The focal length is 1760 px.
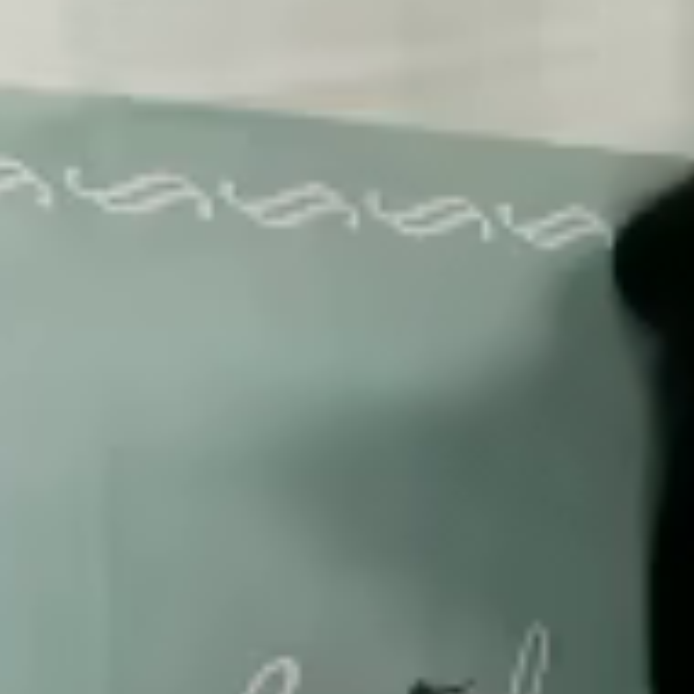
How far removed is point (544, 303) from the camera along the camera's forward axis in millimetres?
396

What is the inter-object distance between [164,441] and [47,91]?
0.071m

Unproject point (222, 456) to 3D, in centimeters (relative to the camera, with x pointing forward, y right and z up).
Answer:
(34.7, -2.5, -2.2)

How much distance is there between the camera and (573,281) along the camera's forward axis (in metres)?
0.401

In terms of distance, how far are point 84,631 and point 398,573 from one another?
73mm

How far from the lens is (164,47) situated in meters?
0.351

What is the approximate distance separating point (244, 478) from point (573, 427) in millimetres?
85

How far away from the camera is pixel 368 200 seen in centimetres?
37.3

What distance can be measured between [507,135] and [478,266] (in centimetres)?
3.1

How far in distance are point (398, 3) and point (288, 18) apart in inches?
1.12

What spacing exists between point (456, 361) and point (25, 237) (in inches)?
3.99

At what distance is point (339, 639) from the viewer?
35.7 cm

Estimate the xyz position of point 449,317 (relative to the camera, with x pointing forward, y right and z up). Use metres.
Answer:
(0.381, 0.022, 0.006)

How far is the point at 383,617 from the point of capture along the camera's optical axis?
1.192 ft

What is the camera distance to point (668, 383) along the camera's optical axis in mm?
413

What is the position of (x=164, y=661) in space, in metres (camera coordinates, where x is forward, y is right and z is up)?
(0.335, -0.035, -0.061)

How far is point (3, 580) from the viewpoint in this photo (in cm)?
31.9

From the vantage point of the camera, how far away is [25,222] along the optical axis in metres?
0.330
